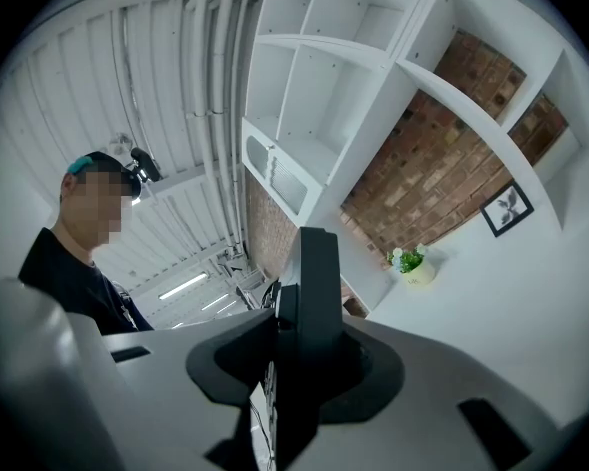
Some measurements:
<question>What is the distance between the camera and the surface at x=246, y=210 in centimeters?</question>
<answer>245 cm</answer>
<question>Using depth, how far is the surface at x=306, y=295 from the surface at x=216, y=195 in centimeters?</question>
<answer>199 cm</answer>
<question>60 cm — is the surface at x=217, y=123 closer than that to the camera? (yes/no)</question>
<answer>no</answer>
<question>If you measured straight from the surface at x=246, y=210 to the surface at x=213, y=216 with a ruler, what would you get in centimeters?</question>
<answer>66 cm</answer>
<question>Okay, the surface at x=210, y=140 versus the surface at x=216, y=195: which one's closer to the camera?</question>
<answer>the surface at x=210, y=140</answer>
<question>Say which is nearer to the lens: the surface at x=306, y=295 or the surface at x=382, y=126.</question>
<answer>the surface at x=306, y=295</answer>
